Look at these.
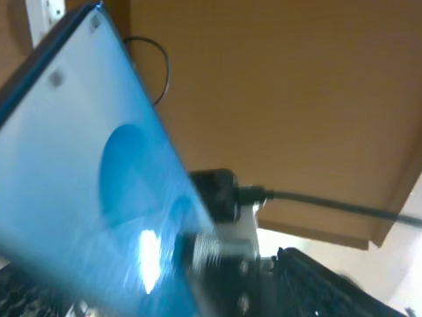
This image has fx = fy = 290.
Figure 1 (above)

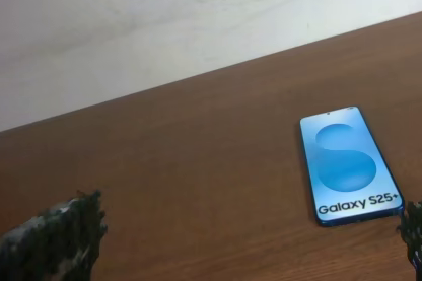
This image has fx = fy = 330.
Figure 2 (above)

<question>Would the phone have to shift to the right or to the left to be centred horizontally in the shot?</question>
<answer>left</answer>
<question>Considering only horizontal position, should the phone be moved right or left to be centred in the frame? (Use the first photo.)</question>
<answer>right</answer>
